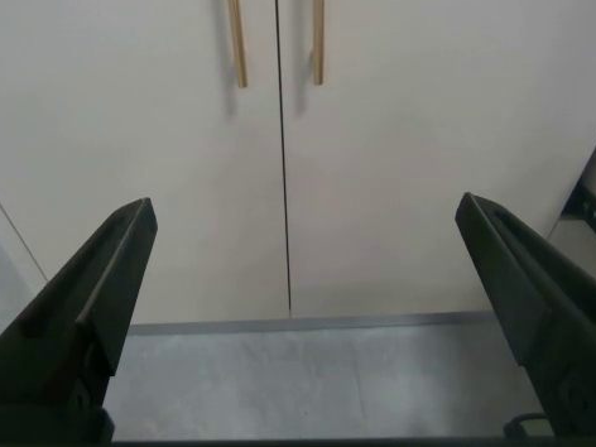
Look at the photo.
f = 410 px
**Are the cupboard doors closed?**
Yes, the cupboard doors are closed.

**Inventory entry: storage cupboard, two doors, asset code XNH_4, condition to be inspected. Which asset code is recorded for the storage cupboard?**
XNH_4

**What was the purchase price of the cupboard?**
The photo cannot show that

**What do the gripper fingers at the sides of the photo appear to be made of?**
Dark plastic or rubber

**Along the viewing direction, how far away is the point at (x=485, y=179)? Answer in inches. No need to be exact. Tell me briefly.**
Maybe 22 inches.

**Give me the range from the camera to the double cupboard doors at pixel (x=381, y=186). Answer in inches. No need to be exact. Tell me briefly.**
Looks like 22 inches.

